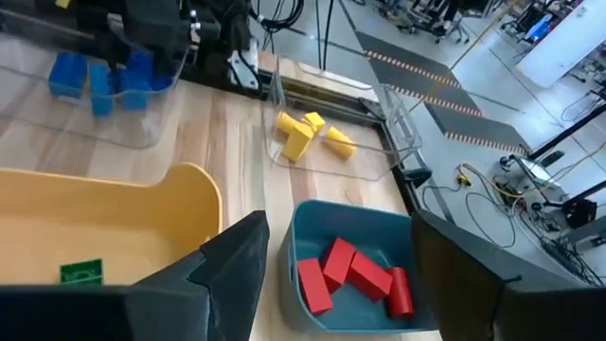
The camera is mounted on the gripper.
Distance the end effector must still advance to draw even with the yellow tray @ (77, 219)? 7 inches.
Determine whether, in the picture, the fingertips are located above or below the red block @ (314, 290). Above.
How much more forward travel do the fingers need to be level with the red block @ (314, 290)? 7 inches.
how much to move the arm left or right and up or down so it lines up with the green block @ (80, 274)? Left 9 inches / down 5 inches.
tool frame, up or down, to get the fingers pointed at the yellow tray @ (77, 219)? Down.
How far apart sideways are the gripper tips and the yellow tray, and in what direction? Left 10 inches.
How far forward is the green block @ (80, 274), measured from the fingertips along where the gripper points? 5 inches.
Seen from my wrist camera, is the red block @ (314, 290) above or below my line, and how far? Down 8 inches.
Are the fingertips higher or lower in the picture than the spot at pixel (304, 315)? Higher.
